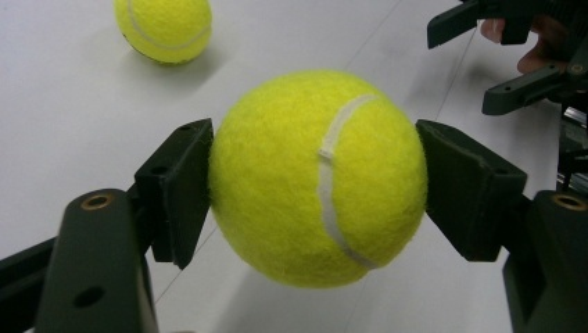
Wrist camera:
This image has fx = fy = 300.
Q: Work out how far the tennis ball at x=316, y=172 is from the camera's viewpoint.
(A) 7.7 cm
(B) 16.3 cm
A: A
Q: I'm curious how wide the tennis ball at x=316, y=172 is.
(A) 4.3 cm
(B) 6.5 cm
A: B
